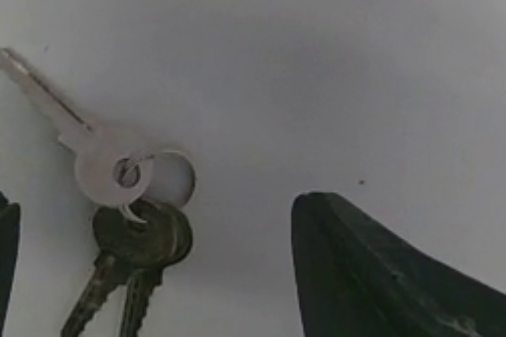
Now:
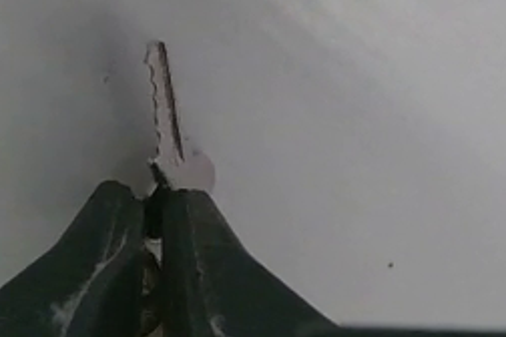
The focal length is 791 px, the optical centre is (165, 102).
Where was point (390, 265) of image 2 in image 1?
[363, 182]
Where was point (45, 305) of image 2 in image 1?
on the gripper
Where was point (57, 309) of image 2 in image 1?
on the gripper
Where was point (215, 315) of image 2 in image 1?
on the gripper
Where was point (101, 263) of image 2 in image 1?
on the gripper
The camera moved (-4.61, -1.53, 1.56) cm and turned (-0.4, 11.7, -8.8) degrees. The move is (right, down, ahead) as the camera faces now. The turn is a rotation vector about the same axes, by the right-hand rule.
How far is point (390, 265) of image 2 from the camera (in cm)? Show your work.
Same point in image 1: (363, 182)
Lens distortion: small
With the camera's turn undone = (363, 182) rotated by (0.4, -11.7, 8.8) degrees = (184, 191)
Shift in x = 184 - 390 = -206 px
Pixels from centre = 184 - 165 = 19 px
Depth = (focal length · move right - pixels from centre · move ahead) / shift = (791 · (-4.61) - 19 · 1.56) / (-206) = (-3646.51 - 29.64) / (-206) = -3676.15 / (-206) = 17.8 cm
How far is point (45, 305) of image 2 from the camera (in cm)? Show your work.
Same point in image 1: it moves with the camera, so can't triangulate
Depth ≈ 8.5 cm
